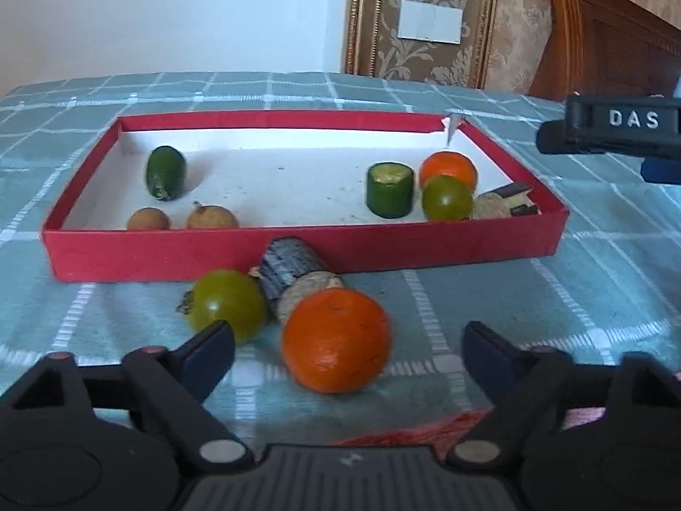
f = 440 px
Prompt: which way does the orange @ (337, 335) move in the image to get to the red tray @ (285, 168), up or down?
Response: up

Prompt: Toward the red tray @ (285, 168): does the orange @ (337, 335) go closer to the camera or farther from the camera?
Response: farther

Prompt: Suppose the fingers open to 9 cm. Is the orange @ (337, 335) too wide to slip between them?
Response: no

